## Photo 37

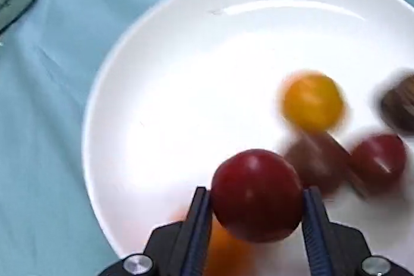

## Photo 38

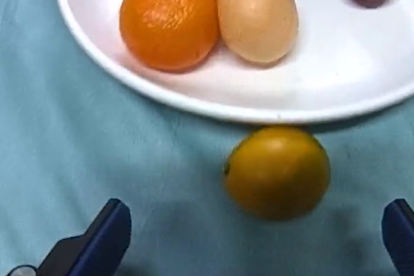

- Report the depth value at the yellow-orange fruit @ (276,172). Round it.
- 0.13 m
